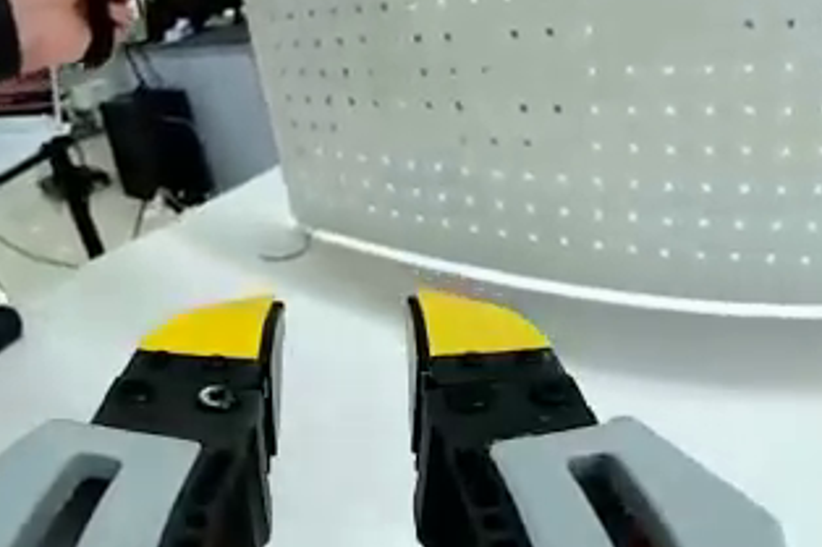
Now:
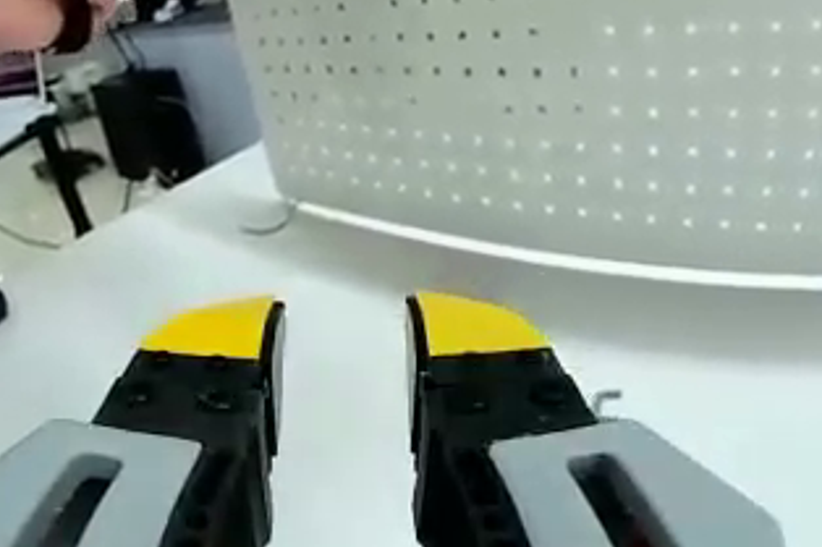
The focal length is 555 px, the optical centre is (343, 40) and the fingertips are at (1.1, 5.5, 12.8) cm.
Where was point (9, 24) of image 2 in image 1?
[46, 38]
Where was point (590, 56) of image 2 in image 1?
[608, 92]
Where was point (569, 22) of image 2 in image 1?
[588, 59]
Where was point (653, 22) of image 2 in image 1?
[671, 61]
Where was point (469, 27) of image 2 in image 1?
[490, 62]
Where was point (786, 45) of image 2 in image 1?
[796, 85]
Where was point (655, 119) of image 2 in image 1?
[671, 155]
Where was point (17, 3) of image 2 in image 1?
[53, 17]
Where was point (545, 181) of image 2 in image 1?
[561, 215]
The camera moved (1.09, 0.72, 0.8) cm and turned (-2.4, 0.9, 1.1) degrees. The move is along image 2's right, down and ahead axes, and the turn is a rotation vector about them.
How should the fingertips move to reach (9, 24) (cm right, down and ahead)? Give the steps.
In image 1: (46, 38)
Lens distortion: too large to triangulate
Depth by eye ≈ 25.4 cm
Right of the camera ≈ -17.6 cm
Down from the camera ≈ -0.8 cm
From the fingertips = (right, down, depth) − fingertips = (-17.6, -0.8, 25.4) − (1.1, 5.5, 12.8) = (-18.7, -6.3, 12.6) cm
Between the fingers? no
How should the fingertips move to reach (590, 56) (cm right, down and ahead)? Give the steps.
In image 1: (608, 92)
Lens distortion: too large to triangulate
Depth by eye ≈ 31.5 cm
Right of the camera ≈ 15.0 cm
Down from the camera ≈ 0.9 cm
From the fingertips = (right, down, depth) − fingertips = (15.0, 0.9, 31.5) − (1.1, 5.5, 12.8) = (13.9, -4.6, 18.7) cm
Between the fingers? no
